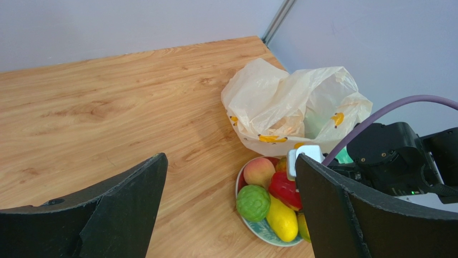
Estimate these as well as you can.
The translation of the peach seen at <259, 168> that puts it where the plastic bag seen at <301, 108> is, in camera coordinates, is 10.0cm to the right, 13.4cm up and 2.9cm forward.
Toward the peach seen at <259, 168>, the green fruit seen at <253, 199> needs a camera-frame move of 1.8cm to the right, 5.4cm up and 4.3cm forward.
Shifting the red pepper seen at <282, 187> onto where the green fruit seen at <253, 199> is means going, along the camera's axes, 5.4cm to the left, 2.8cm down and 1.7cm forward.
